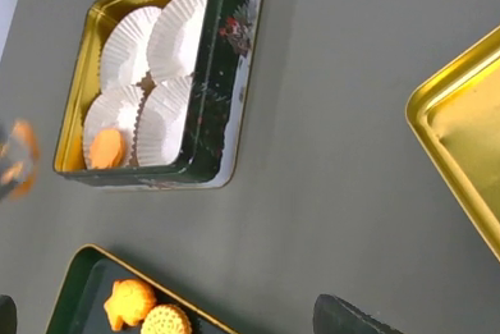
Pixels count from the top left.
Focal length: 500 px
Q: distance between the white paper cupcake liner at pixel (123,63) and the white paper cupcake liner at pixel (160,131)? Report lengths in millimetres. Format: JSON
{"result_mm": 98}

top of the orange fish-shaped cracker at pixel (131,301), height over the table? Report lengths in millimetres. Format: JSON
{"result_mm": 22}

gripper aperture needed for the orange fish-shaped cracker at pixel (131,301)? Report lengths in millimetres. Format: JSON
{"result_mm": 37}

